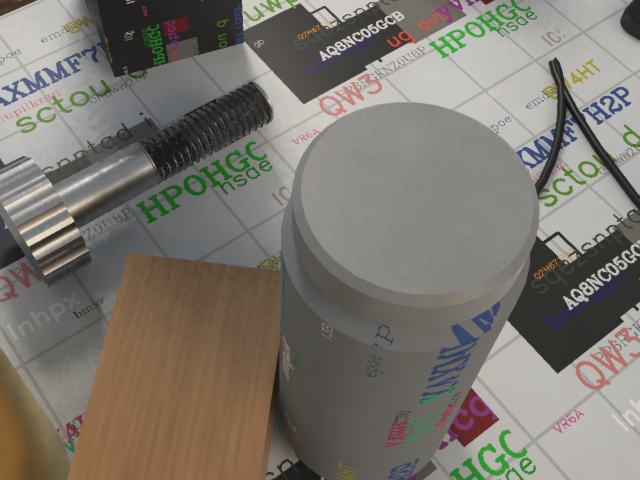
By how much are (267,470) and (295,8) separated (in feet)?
0.775

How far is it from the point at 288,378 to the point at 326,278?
2.99 inches

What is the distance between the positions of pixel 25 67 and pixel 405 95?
18.1 centimetres

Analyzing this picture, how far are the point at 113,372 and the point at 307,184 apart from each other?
0.397ft

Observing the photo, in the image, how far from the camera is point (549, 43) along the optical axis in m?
0.421

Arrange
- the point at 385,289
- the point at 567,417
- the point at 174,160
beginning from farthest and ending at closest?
the point at 174,160 > the point at 567,417 > the point at 385,289

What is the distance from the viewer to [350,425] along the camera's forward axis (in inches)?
9.54

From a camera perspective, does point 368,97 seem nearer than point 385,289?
No

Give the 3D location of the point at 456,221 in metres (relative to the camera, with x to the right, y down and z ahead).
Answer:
(0.031, -0.004, 0.189)

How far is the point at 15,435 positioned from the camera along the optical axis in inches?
9.13

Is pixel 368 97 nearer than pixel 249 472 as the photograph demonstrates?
No

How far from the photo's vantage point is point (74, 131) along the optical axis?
37.8cm

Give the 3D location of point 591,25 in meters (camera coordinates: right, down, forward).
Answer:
(0.139, -0.110, 0.429)

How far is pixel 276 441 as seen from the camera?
30.8 cm

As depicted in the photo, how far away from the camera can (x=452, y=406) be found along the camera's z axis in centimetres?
24.3

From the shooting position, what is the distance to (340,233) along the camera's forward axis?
0.186m

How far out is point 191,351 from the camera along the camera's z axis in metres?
0.282

